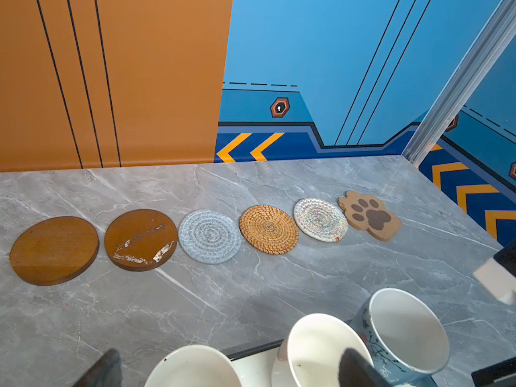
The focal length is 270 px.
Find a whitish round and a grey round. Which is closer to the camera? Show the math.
Whitish round: pixel (320, 219), depth ≈ 51.9 cm
Grey round: pixel (209, 236), depth ≈ 44.9 cm
Depths: 44.9 < 51.9
Closer: grey round
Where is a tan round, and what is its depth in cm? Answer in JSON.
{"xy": [268, 229], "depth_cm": 48.3}
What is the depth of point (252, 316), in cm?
37.5
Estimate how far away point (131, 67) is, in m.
0.454
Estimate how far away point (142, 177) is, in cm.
53.1
